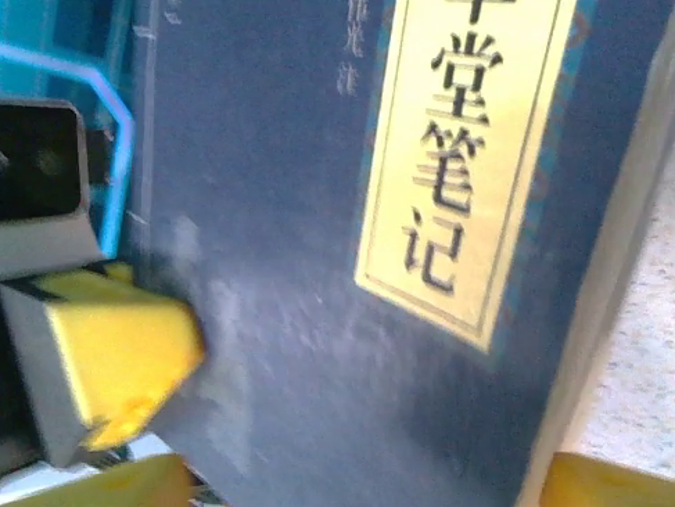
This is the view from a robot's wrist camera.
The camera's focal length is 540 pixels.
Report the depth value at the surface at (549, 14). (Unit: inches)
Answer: 2.8 in.
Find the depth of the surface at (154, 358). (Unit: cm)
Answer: 13.8 cm.
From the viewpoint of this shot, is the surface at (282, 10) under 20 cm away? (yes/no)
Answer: Yes.
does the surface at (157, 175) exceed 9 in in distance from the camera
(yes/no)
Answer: No.
